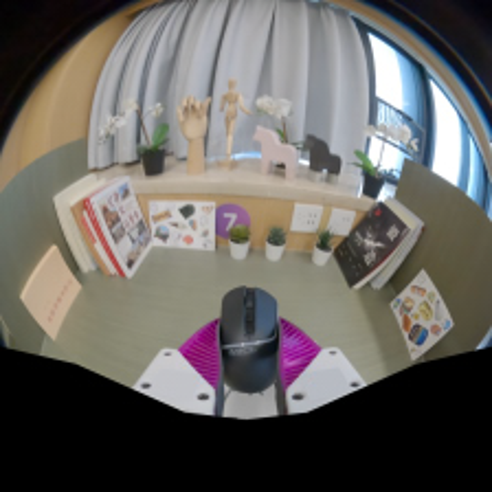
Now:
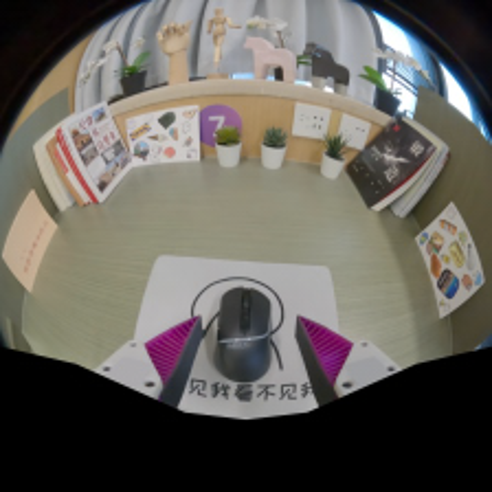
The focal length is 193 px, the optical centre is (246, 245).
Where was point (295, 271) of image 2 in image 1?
hidden
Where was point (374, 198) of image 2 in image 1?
[355, 278]
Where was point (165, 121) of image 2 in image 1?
[185, 212]
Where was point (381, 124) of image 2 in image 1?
[364, 210]
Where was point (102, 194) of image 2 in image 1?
[129, 271]
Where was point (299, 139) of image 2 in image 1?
[296, 234]
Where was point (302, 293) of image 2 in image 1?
hidden
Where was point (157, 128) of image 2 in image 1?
[177, 217]
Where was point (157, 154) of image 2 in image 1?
[176, 239]
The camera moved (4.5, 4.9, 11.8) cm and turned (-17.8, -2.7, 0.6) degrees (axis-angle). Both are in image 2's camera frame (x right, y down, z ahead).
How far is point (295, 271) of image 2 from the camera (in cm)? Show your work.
Match in image 1: hidden, so can't triangulate
Depth ≈ 26.3 cm
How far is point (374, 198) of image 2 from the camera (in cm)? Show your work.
Match in image 1: (355, 278)
Lens distortion: too large to triangulate
Depth ≈ 34.7 cm
